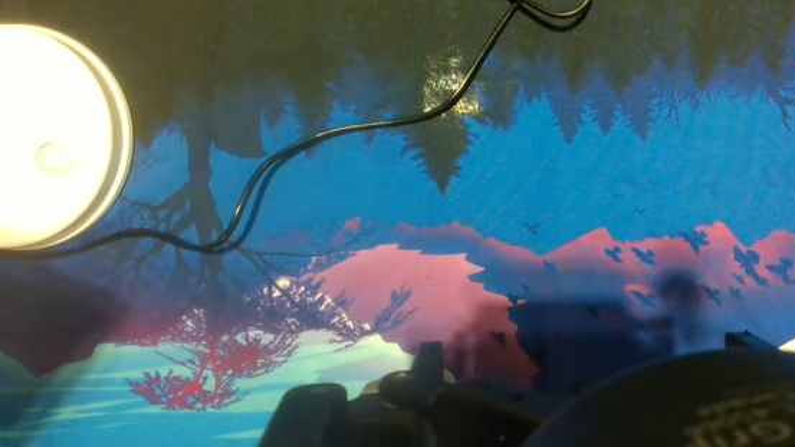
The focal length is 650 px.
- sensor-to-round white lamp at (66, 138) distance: 400 millimetres
